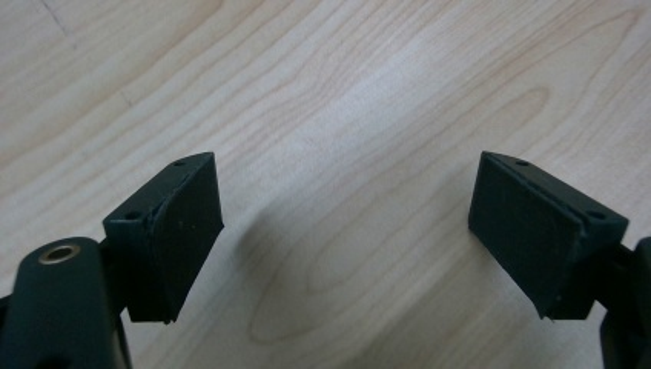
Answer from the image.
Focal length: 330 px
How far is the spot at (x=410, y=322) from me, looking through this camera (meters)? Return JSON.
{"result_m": 0.095}

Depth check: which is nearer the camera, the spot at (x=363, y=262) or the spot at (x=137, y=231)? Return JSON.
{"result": "spot at (x=137, y=231)"}

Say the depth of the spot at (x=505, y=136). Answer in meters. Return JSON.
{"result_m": 0.110}

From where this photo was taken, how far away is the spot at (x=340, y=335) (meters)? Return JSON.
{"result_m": 0.095}

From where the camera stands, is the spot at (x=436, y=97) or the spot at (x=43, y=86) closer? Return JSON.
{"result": "spot at (x=436, y=97)"}

